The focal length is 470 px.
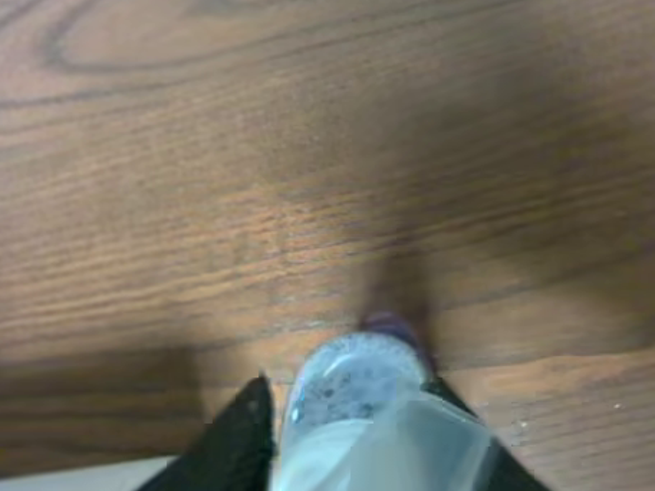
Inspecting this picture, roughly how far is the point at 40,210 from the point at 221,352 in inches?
5.36

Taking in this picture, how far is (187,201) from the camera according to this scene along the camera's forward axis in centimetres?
25.1

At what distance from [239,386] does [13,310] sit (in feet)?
0.45

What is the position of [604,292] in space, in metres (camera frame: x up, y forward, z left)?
(-0.021, 0.202, -0.123)

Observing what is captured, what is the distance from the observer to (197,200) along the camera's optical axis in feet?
0.82

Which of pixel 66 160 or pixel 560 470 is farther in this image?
pixel 66 160

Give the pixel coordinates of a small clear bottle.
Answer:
[364, 401]

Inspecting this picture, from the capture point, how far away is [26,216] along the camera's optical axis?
270 mm

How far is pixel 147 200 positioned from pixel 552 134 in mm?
211

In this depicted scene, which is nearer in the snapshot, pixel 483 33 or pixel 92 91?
pixel 483 33

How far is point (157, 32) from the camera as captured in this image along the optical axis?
27.3 centimetres

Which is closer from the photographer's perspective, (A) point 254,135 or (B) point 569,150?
(B) point 569,150

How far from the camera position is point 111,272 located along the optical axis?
0.25m

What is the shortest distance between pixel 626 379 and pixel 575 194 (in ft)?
0.28

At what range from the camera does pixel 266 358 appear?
22.9 cm

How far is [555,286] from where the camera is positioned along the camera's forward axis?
20.6 centimetres

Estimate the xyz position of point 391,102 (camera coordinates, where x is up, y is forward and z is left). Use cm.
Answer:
(7.3, 23.7, -3.3)

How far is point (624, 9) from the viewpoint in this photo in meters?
0.22
